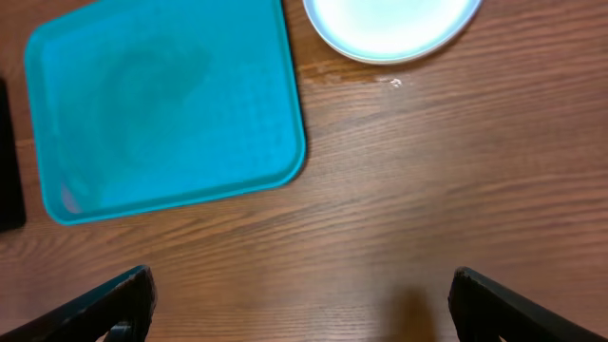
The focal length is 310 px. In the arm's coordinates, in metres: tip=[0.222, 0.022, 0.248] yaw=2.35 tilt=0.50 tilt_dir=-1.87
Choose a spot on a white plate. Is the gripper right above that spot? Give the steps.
White plate: pixel (381, 31)
Where the gripper would land: (360, 203)
Error right in the picture ≈ 0.023 m
Error up in the picture ≈ 0.185 m
Picture right, in the arm's axes = (cos(yaw), sin(yaw)) = (cos(2.35), sin(2.35)) = (-0.703, 0.711)
Picture up, in the arm's axes = (-sin(yaw), cos(yaw)) = (-0.711, -0.703)
Move = error right × picture right + error up × picture up = 0.023 × (-0.703, 0.711) + 0.185 × (-0.711, -0.703) = (-0.148, -0.114) m
New position = tip + move = (0.222, 0.022) + (-0.148, -0.114) = (0.074, -0.092) m
Length of the move = √((-0.148)² + (-0.114)²) = 0.187 m
Lined up (within 0.02 m)? 0.187 ≥ 0.02, so no
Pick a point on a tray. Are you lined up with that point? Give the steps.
Tray: pixel (165, 104)
Where the gripper would land: (360, 203)
Error right in the picture ≈ -0.255 m
Error up in the picture ≈ 0.123 m
Picture right, in the arm's axes = (cos(yaw), sin(yaw)) = (cos(2.35), sin(2.35)) = (-0.703, 0.711)
Picture up, in the arm's axes = (-sin(yaw), cos(yaw)) = (-0.711, -0.703)
Move = error right × picture right + error up × picture up = -0.255 × (-0.703, 0.711) + 0.123 × (-0.711, -0.703) = (0.092, -0.268) m
New position = tip + move = (0.222, 0.022) + (0.092, -0.268) = (0.314, -0.246) m
Length of the move = √(0.092² + (-0.268)²) = 0.283 m
Lined up (within 0.02 m)? 0.283 ≥ 0.02, so no
